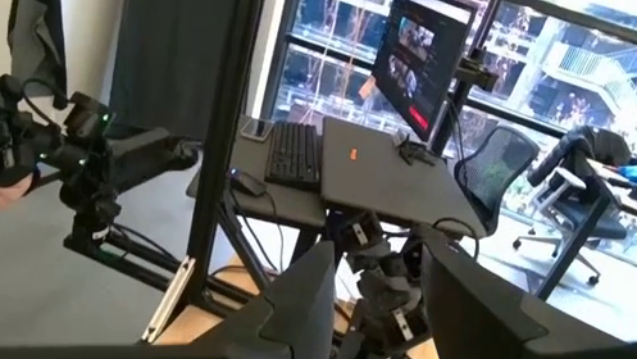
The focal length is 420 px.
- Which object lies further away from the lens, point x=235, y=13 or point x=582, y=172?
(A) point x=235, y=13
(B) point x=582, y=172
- (B) point x=582, y=172
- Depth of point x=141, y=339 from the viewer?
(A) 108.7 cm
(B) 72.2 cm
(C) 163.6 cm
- (B) 72.2 cm
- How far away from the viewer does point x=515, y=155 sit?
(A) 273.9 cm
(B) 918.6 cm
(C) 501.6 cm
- (A) 273.9 cm
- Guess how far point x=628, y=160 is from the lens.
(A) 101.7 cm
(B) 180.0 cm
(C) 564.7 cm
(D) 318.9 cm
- (D) 318.9 cm
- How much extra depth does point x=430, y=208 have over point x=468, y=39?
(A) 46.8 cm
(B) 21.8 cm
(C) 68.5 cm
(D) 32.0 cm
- (B) 21.8 cm
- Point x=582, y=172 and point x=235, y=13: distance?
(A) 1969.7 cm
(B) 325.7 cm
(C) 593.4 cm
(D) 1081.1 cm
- (B) 325.7 cm
